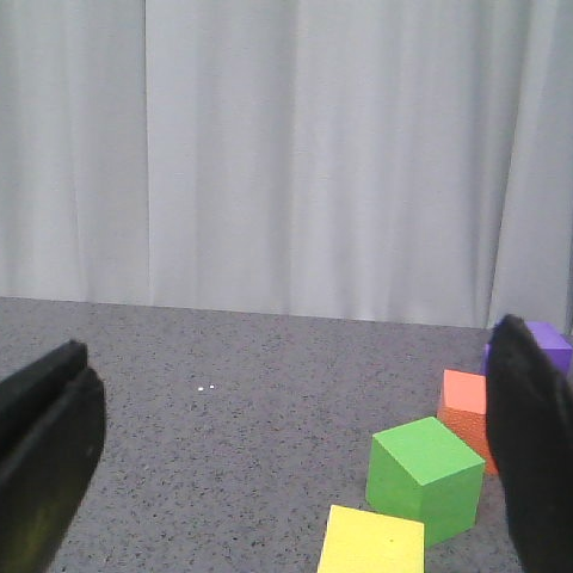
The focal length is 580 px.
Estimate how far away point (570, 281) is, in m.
0.742
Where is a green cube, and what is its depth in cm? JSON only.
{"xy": [425, 474], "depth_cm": 41.4}
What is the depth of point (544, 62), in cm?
62.8
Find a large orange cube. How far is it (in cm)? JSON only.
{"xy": [463, 394], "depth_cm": 51.3}
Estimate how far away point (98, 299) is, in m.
0.786
